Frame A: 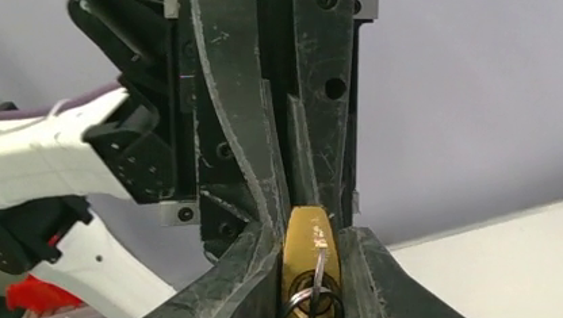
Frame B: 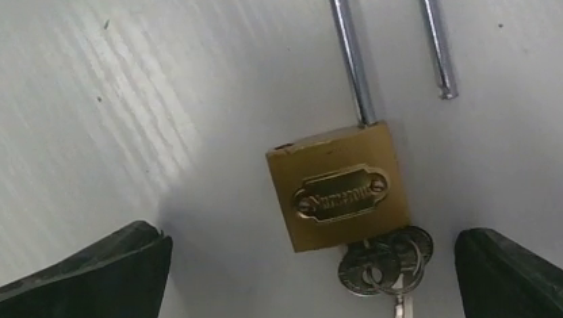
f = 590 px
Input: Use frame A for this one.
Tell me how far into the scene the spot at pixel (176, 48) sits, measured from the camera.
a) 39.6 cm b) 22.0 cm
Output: b
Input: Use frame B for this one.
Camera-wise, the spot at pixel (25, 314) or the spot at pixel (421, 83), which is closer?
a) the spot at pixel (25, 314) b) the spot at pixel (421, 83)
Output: a
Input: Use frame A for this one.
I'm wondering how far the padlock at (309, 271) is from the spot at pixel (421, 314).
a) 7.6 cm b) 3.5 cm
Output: b
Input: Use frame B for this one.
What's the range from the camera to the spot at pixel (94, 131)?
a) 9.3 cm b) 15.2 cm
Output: b
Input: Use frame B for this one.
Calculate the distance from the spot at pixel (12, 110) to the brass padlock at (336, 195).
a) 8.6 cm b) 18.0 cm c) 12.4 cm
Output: a
